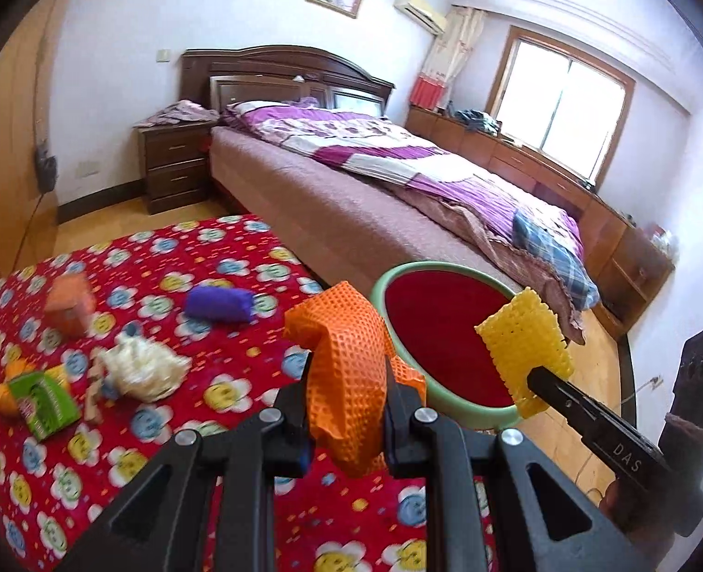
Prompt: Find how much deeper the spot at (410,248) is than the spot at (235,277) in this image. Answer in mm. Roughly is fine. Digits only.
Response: 424

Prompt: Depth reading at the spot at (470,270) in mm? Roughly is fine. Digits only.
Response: 401

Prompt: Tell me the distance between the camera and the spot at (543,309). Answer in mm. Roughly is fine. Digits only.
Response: 173

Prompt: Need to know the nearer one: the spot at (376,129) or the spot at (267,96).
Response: spot at (267,96)

